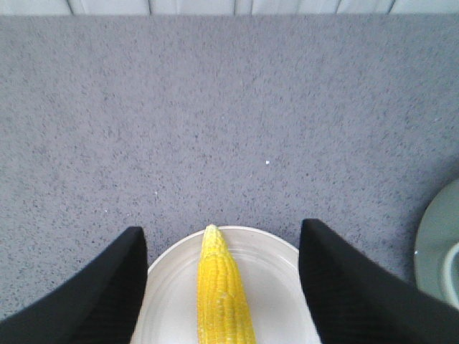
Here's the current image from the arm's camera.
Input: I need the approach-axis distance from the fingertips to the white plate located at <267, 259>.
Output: 7.6 inches in the pointing direction.
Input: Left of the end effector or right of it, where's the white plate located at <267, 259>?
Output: From what I can see, right.
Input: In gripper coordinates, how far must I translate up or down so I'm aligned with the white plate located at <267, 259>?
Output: It's 6.1 inches down in the gripper's frame.
